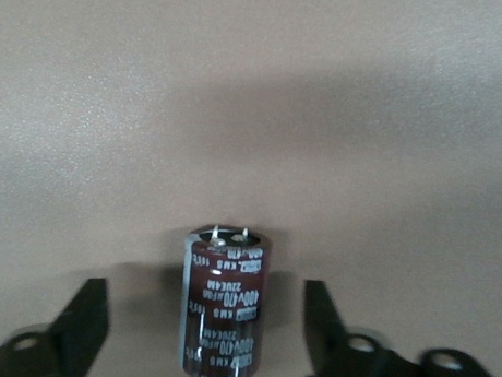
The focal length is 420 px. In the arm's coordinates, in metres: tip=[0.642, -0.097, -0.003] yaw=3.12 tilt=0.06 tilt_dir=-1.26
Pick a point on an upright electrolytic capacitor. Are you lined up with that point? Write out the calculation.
Upright electrolytic capacitor: pixel (225, 308)
Spot straight below the gripper: (205, 310)
Error right in the image ≈ 0.010 m
Error up in the image ≈ 0.012 m
Image right, in the arm's axes = (cos(yaw), sin(yaw)) = (cos(3.12), sin(3.12)) = (-1.000, 0.022)
Image up, in the arm's axes = (-sin(yaw), cos(yaw)) = (-0.022, -1.000)
Move = error right · image right + error up · image up = 0.010 · (-1.000, 0.022) + 0.012 · (-0.022, -1.000) = (-0.010, -0.012) m
Goal = tip + move = (0.642, -0.097) + (-0.010, -0.012) = (0.632, -0.109) m
Distance to move = √((-0.010)² + (-0.012)²) = 0.016 m
Lined up (within 0.02 m)? 0.016 < 0.02, so yes
